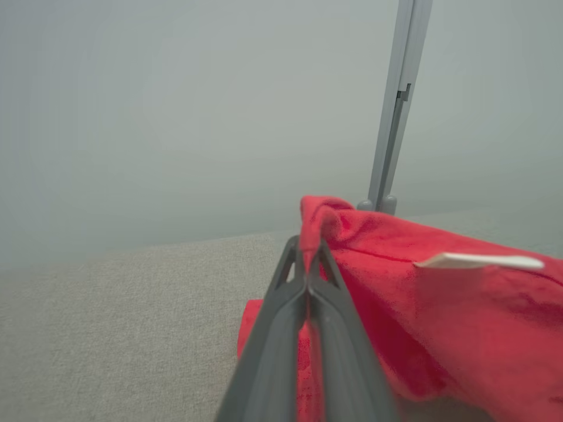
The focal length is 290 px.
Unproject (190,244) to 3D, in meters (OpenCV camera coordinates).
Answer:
(-0.110, 0.041, 0.364)

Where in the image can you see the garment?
[464,305]

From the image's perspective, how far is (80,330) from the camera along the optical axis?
25.6 centimetres

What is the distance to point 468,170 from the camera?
69.7 cm

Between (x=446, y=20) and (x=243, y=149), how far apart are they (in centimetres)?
46.5

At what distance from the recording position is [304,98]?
55.1 centimetres

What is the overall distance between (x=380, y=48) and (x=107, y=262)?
562mm

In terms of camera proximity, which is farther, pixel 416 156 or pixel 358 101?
pixel 416 156

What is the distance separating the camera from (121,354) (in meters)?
0.23

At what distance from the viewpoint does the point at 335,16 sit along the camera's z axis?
1.616ft

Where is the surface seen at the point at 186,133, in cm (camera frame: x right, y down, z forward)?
(-17.1, -14.3, 55.0)

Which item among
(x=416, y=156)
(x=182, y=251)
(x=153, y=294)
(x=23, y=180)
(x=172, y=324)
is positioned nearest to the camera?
(x=172, y=324)

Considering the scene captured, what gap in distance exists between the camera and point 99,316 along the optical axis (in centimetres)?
26.8

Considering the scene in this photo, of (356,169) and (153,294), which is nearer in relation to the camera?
(153,294)

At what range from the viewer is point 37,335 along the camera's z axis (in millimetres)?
255

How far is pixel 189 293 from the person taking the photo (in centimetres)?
28.4

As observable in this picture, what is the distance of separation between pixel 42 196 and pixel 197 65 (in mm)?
377

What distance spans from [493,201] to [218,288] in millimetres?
824
